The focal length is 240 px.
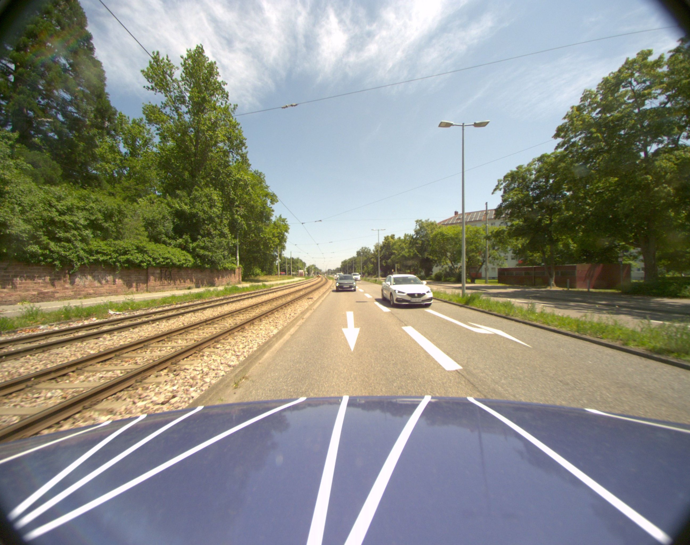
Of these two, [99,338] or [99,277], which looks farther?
[99,277]

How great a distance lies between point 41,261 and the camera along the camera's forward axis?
11.5 m

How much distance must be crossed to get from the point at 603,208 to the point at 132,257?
29768 millimetres

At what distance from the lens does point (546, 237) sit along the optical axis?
22116mm

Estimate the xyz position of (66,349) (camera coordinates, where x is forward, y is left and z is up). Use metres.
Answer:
(5.14, 5.93, -1.57)

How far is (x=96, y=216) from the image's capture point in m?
14.1

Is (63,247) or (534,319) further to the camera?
(63,247)

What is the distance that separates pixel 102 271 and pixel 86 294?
163cm

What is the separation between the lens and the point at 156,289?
729 inches

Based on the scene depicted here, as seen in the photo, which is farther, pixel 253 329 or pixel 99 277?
pixel 99 277

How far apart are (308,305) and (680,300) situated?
1970 centimetres

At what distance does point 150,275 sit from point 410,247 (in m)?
45.6

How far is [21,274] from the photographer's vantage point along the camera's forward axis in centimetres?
1110

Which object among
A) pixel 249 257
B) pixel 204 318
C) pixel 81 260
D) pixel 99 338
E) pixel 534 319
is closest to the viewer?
pixel 99 338

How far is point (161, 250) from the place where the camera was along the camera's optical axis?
18940mm

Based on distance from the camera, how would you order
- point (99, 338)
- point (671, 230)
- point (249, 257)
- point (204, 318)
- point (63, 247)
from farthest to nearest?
point (249, 257)
point (671, 230)
point (63, 247)
point (204, 318)
point (99, 338)

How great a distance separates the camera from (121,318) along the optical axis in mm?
9393

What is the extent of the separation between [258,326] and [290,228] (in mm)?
38515

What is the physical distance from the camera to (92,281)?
1413cm

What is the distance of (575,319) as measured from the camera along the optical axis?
8521 millimetres

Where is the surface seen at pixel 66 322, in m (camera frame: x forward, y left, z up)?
(7.88, 9.12, -1.53)

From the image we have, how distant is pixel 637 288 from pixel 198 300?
88.1 feet

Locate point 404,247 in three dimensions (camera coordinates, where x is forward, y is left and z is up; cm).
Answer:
(6626, -1582, 750)
